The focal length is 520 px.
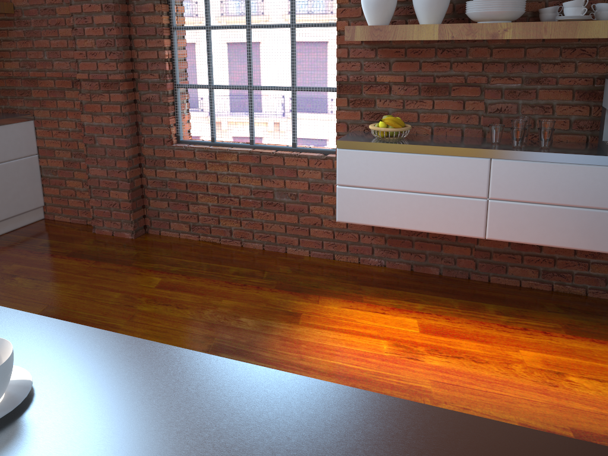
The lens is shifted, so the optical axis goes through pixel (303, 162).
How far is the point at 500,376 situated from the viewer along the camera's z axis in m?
2.22

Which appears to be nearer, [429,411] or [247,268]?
[429,411]

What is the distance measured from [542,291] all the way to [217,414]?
8.98 feet

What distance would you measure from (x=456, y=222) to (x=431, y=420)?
7.06 feet

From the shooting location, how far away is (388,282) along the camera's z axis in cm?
311

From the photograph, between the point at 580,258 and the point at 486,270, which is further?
the point at 486,270

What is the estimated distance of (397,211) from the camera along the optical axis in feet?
9.36

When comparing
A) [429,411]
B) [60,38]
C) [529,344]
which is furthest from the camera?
[60,38]

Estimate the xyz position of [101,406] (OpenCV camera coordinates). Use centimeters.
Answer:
(-28, 34, 73)

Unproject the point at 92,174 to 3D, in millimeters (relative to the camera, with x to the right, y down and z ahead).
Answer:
(-1566, 93, 3866)

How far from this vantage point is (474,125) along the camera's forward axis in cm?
295

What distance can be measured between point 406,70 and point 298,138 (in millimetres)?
4152

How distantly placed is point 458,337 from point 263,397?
2019 mm

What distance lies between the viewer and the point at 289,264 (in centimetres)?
337

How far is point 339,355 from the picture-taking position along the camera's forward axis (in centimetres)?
238

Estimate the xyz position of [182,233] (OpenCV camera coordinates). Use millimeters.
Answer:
(-895, 526, 3851)

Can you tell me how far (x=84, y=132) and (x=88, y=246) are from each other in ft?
2.69

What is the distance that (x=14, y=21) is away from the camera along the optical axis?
4.00 m

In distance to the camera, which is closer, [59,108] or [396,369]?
[396,369]

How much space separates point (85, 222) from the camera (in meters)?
4.16

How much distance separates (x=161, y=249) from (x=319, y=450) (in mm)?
3182

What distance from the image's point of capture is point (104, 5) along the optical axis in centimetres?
350

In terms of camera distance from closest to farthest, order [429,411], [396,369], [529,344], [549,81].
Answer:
[429,411]
[396,369]
[529,344]
[549,81]
